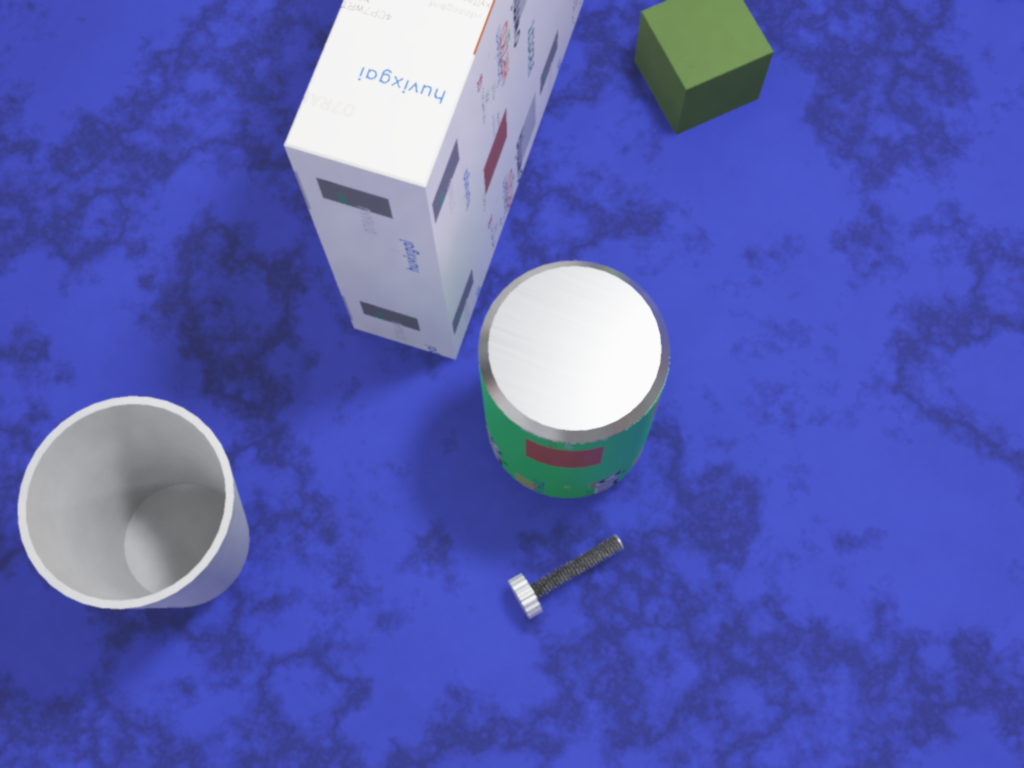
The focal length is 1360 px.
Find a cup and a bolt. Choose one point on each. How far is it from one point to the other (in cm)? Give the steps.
Cup: pixel (133, 508), depth ≈ 61.1 cm
Bolt: pixel (560, 575), depth ≈ 59.5 cm
Difference across the image ≈ 19.3 cm
Depth difference = 61.1 - 59.5 = 1.6 cm
Straight-line distance = sqrt(difference across the image^2 + depth difference^2) = sqrt(19.3^2 + 1.6^2) = 19.4 cm
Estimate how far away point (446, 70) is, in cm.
46.6
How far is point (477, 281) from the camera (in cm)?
62.9
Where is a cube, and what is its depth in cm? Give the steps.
Pixel: (701, 58)
Edges: (645, 79), (759, 29)
Span in the image = sqrt((759 - 645)^2 + (79 - 29)^2) = 124 px
Actual span ≈ 6.2 cm
Depth = focal length * actual span / span in the image = 1360 * 6.2 / 124 = 68.0 cm
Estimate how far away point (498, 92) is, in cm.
53.4
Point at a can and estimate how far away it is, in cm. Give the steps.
Pixel: (571, 376)
Edges: (481, 379), (665, 379)
Span in the image = 665 - 481 = 184 px
Actual span ≈ 7.0 cm
Depth = focal length * actual span / span in the image = 1360 * 7.0 / 184 = 51.7 cm
